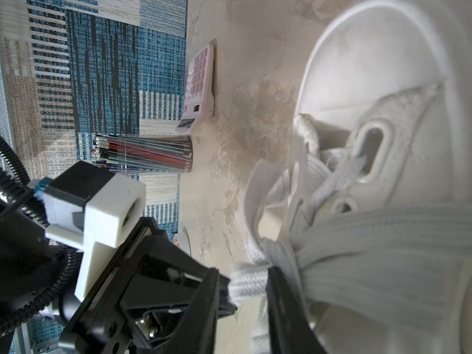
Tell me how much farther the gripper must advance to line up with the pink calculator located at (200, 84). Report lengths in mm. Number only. 320
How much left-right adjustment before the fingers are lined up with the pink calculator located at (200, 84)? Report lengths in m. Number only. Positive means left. 0.068
